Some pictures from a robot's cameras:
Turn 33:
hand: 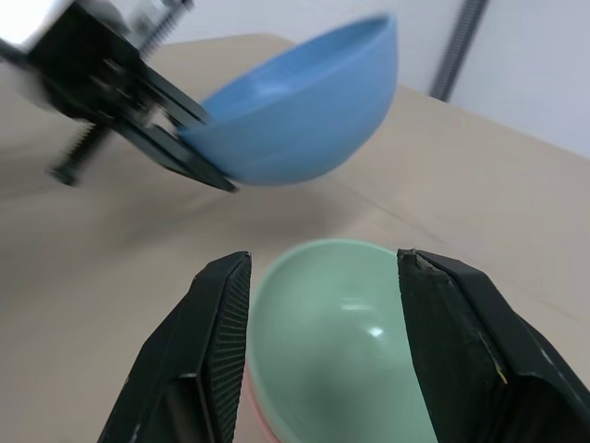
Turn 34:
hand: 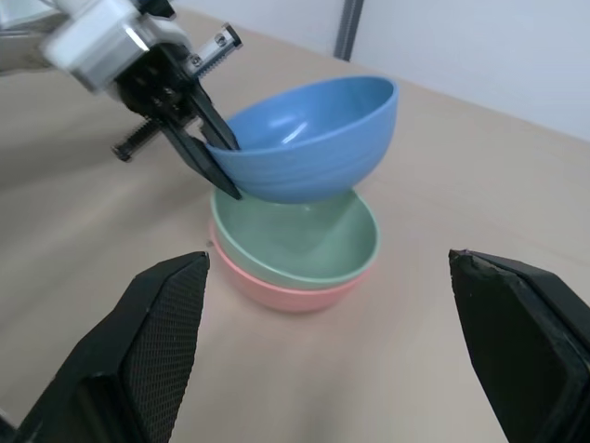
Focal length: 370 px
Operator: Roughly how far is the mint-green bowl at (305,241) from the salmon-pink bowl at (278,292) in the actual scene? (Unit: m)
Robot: roughly 0.079 m
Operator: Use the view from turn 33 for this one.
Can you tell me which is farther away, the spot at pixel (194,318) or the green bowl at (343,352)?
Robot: the green bowl at (343,352)
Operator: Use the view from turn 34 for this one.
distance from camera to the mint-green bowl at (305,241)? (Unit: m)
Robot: roughly 0.324 m
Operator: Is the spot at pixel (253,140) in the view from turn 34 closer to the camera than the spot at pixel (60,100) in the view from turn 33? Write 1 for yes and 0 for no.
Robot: 0
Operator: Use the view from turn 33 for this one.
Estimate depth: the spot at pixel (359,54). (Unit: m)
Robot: roughly 0.180 m
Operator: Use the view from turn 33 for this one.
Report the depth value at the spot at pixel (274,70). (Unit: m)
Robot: roughly 0.329 m
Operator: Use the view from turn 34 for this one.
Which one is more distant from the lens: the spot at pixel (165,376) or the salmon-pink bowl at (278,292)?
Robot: the salmon-pink bowl at (278,292)
